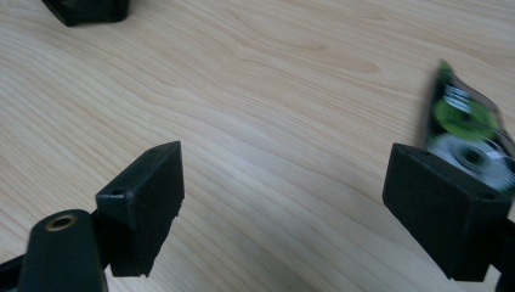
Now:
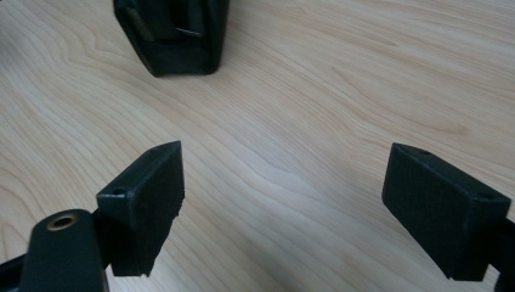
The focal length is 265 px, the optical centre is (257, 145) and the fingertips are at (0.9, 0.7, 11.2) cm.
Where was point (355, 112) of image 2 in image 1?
[240, 41]
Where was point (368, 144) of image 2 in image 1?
[246, 62]
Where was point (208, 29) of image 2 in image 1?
out of view
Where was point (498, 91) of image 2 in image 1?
[356, 19]
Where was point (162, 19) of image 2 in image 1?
out of view
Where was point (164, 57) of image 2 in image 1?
[72, 5]
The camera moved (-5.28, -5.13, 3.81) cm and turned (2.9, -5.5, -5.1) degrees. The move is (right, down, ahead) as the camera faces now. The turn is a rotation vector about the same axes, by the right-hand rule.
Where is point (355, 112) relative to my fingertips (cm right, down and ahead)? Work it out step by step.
Match in image 1: (240, 41)
Lens distortion: small
Without the rotation = (240, 41) rotated by (-2.9, 5.5, 5.1) degrees = (274, 56)
Disparity in x = 274 − 355 = -81 px
Pixels from centre = 274 − 257 = 17 px
Depth = (focal length × move right − pixels from centre × move ahead) ÷ disparity = (265 × (-5.28) − 17 × 3.81) ÷ (-81) = (-1399.2 − 64.77) ÷ (-81) = -1463.97 ÷ (-81) = 18.1 cm
Right of the camera = (x − centre x) × depth ÷ focal length = (355 − 257) × 18.1 ÷ 265 = 6.7 cm
Down from the camera = (y − centre y) × depth ÷ focal length = (112 − 145) × 18.1 ÷ 265 = -2.3 cm
From the fingertips = (right, down, depth) − fingertips = (6.7, -2.3, 18.1) − (0.9, 0.7, 11.2) = (5.8, -3.0, 6.9) cm
Between the fingers? no
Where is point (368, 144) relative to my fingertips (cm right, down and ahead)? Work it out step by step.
Match in image 1: (246, 62)
Lens distortion: small
Without the rotation = (246, 62) rotated by (-2.9, 5.5, 5.1) degrees = (278, 77)
Disparity in x = 278 − 368 = -90 px
Pixels from centre = 278 − 257 = 21 px
Depth = (focal length × move right − pixels from centre × move ahead) ÷ disparity = (265 × (-5.28) − 21 × 3.81) ÷ (-90) = (-1399.2 − 80.01) ÷ (-90) = -1479.21 ÷ (-90) = 16.4 cm
Right of the camera = (x − centre x) × depth ÷ focal length = (368 − 257) × 16.4 ÷ 265 = 6.9 cm
Down from the camera = (y − centre y) × depth ÷ focal length = (144 − 145) × 16.4 ÷ 265 = -0.1 cm
From the fingertips = (right, down, depth) − fingertips = (6.9, -0.1, 16.4) − (0.9, 0.7, 11.2) = (6.0, -0.8, 5.2) cm
Between the fingers? no
